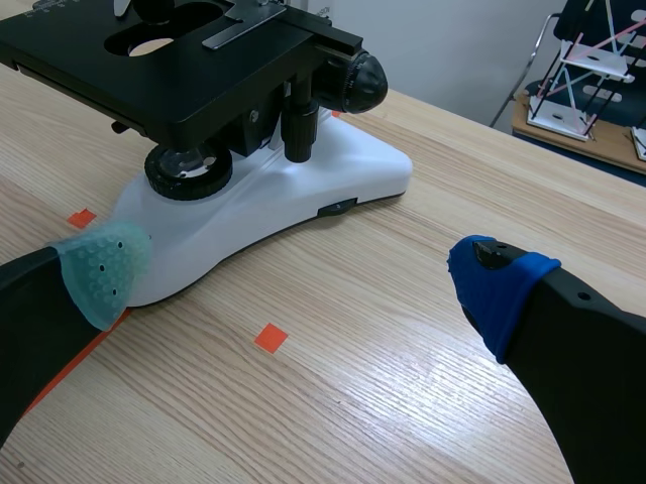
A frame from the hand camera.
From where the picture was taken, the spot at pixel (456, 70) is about 1.32m away.
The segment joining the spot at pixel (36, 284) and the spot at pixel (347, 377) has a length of 0.25m.
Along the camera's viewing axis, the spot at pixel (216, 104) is 0.18m out.
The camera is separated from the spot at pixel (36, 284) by 0.08m.
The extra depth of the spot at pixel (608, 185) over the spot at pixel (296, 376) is 0.17m.
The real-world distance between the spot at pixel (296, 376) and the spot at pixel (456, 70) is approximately 1.31m.
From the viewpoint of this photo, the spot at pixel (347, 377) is 0.29m away.
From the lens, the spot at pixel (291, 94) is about 0.27m away.
